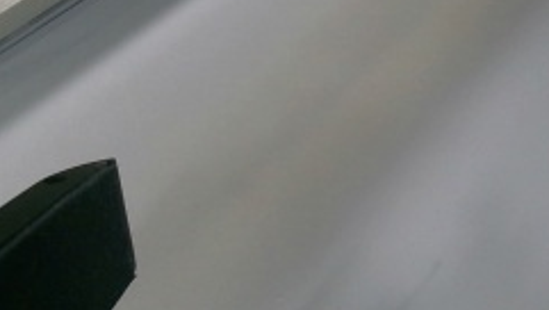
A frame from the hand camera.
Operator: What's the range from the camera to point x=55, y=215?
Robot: 7.8 cm.
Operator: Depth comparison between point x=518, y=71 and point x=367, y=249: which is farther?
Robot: Point x=518, y=71.
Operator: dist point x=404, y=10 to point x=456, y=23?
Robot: 2.3 cm.
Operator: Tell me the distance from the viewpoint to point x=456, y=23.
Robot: 19.7 cm.
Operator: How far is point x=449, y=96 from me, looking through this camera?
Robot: 17.6 cm.
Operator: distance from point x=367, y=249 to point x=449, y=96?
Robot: 6.8 cm.
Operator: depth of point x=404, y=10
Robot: 20.7 cm.
